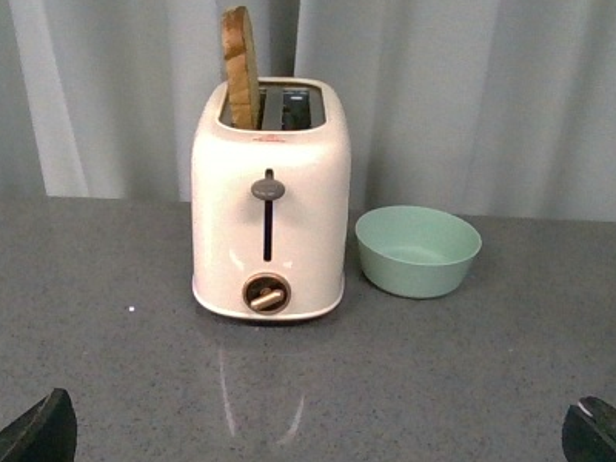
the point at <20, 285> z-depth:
579 millimetres
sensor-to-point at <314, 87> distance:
627 millimetres
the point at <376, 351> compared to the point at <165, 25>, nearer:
the point at <376, 351>
